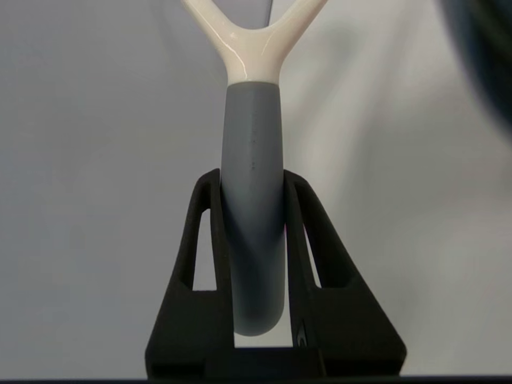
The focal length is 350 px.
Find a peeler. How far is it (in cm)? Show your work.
Pixel: (253, 128)
Opposite edges: (254, 29), (254, 335)
Span in the image = 335 − 29 = 306 px
Physical span ≈ 10.5 cm
Distance from the camera = focal length × physical span / span in the image = 350 × 10.5 / 306 = 12.0 cm
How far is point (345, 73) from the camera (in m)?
0.189
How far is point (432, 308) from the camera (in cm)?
17.7
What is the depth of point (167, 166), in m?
0.230
